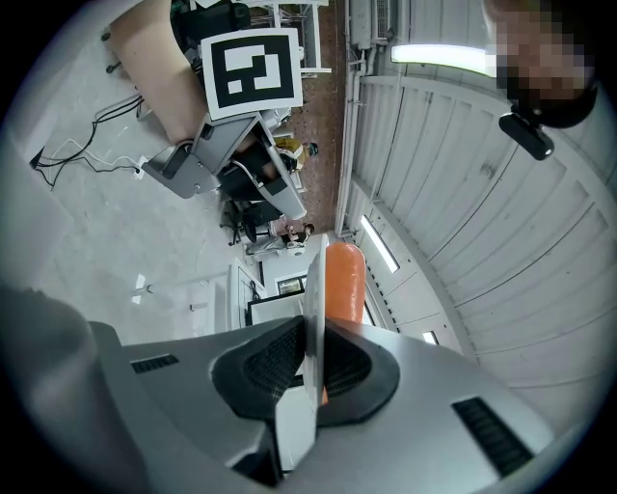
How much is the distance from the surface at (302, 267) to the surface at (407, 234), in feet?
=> approximately 9.7ft
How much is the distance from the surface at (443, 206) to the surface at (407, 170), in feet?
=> approximately 2.4ft
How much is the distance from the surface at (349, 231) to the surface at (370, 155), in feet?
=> approximately 7.8ft
